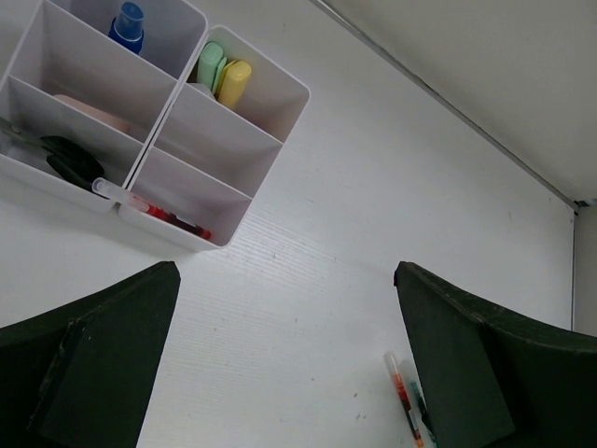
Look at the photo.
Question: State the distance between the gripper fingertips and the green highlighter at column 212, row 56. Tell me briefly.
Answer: 8.4 in in a straight line.

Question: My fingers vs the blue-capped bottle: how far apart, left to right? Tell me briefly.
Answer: About 4.6 in left.

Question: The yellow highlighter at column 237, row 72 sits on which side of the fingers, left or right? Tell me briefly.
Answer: left

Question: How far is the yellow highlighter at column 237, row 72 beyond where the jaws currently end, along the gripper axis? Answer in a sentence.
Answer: That'd be 8.1 in.

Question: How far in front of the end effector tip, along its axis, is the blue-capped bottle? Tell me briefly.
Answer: Close to 7.4 in.

